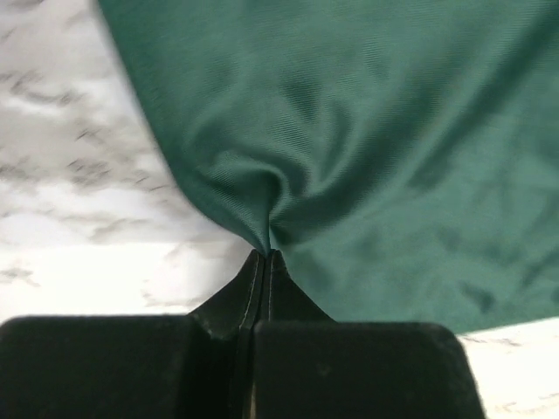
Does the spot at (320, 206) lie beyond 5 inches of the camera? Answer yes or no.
yes
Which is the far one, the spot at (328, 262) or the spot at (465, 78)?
the spot at (328, 262)
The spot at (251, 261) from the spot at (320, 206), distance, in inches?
1.8 inches
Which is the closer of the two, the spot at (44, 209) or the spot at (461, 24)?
the spot at (461, 24)
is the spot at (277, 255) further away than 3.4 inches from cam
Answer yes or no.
yes
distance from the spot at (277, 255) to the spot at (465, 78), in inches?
3.9 inches
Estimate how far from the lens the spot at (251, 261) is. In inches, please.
4.9 inches
